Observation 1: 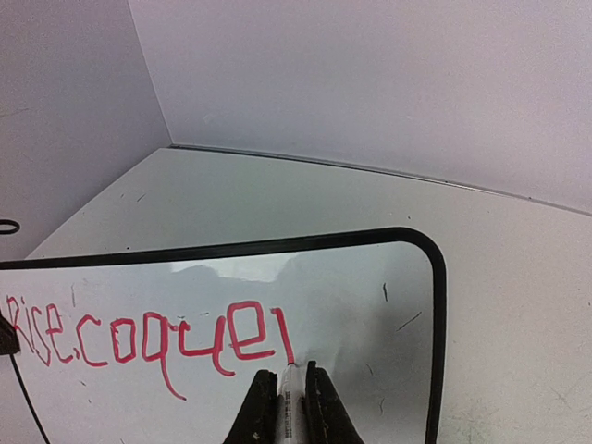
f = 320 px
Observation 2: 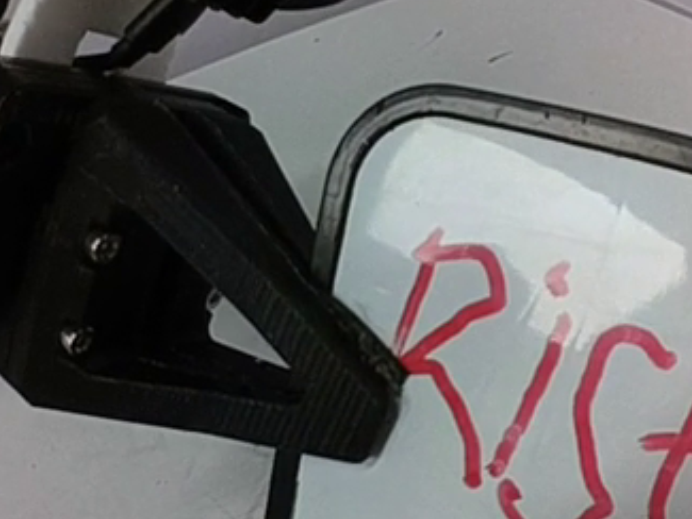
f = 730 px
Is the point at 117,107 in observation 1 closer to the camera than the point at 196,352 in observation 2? no
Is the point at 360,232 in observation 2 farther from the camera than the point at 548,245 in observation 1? no
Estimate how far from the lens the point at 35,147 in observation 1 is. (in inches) 19.3
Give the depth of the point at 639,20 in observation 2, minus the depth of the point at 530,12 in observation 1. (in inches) 11.4
